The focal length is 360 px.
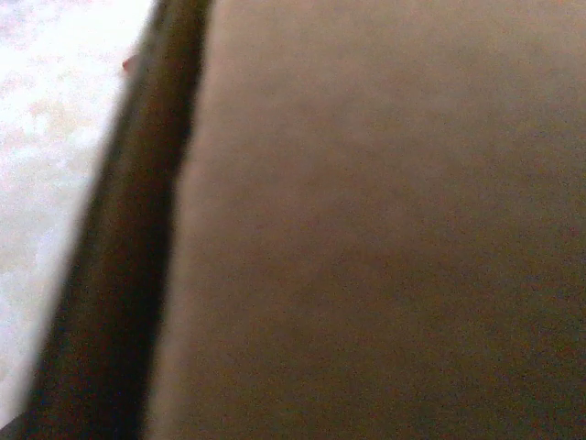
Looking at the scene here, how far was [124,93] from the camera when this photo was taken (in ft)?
0.749

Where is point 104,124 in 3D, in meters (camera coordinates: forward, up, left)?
(0.215, 0.059, 0.109)

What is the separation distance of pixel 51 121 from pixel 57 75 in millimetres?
42

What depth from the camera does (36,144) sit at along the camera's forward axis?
0.671 feet

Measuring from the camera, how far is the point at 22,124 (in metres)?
0.212

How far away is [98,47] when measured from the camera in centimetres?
24.9

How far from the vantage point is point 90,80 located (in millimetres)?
232

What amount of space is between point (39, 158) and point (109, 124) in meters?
0.042

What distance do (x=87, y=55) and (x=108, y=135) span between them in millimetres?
78

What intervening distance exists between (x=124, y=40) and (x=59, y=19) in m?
0.056

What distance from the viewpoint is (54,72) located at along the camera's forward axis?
23.4cm

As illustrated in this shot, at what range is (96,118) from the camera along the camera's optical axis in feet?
0.710

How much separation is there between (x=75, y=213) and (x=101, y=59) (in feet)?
0.403

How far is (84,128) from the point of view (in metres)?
0.212

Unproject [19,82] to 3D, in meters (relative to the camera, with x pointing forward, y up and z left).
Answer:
(0.228, 0.090, 0.171)

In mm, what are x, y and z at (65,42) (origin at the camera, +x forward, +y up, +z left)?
(249, 126, 155)

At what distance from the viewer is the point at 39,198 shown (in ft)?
0.614
